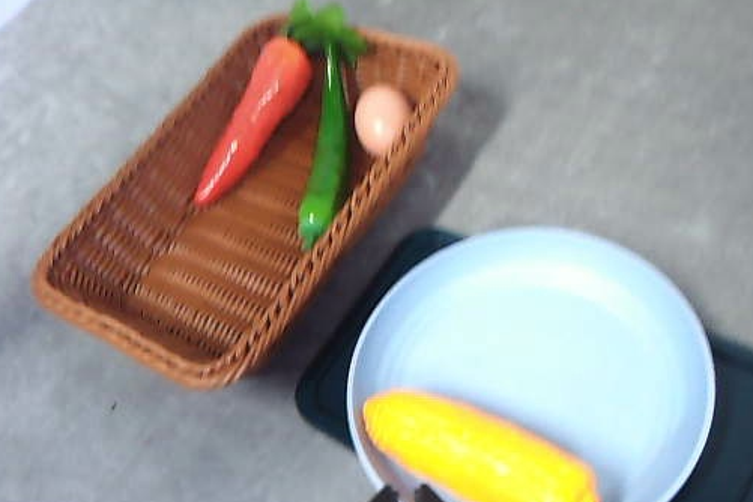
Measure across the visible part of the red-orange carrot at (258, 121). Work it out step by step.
Real size ≈ 12.6 cm
Opposite edges: (224, 194), (297, 42)
Size in pixels = √((297 − 224)² + (194 − 42)²) = 169 px
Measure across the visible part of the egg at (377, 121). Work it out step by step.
Real size ≈ 5.2 cm
Opposite edges: (364, 149), (395, 87)
Size in pixels = √((395 − 364)² + (149 − 87)²) = 69 px
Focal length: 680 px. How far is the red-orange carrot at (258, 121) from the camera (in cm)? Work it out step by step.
Depth = focal length × real size ÷ size in pixels = 680 × 12.6 ÷ 169 = 50.7 cm
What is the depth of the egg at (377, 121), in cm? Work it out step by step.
Depth = focal length × real size ÷ size in pixels = 680 × 5.2 ÷ 69 = 51.2 cm
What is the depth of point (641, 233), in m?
0.44
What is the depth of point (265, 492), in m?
0.41
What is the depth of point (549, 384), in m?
0.40
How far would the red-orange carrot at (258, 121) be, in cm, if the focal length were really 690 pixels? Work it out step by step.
Depth = focal length × real size ÷ size in pixels = 690 × 12.6 ÷ 169 = 51.4 cm
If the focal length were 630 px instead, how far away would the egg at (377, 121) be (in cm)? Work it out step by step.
Depth = focal length × real size ÷ size in pixels = 630 × 5.2 ÷ 69 = 47.5 cm
